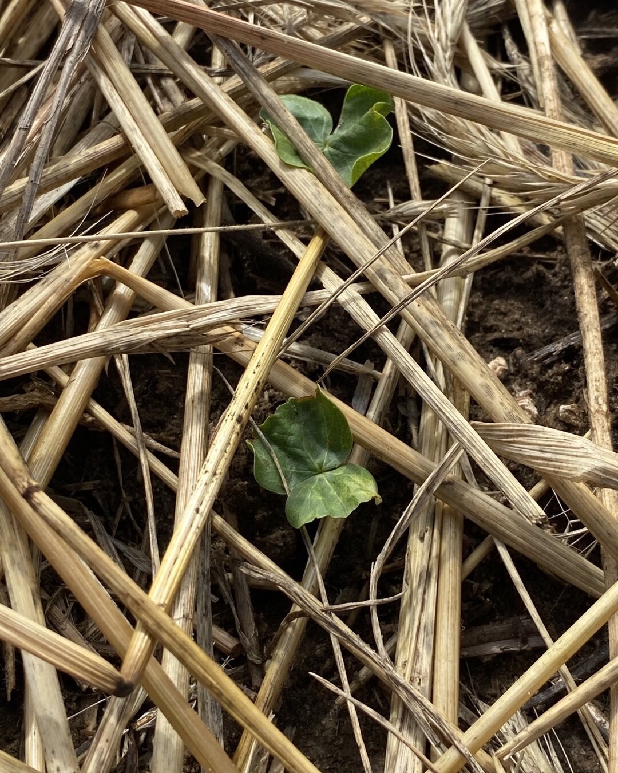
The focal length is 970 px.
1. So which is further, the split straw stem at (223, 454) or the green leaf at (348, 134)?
green leaf
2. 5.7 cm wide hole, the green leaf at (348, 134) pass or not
Yes
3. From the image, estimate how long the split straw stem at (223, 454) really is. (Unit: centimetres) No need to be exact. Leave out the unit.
11
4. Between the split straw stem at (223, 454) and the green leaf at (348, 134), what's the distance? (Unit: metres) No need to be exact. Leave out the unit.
0.10
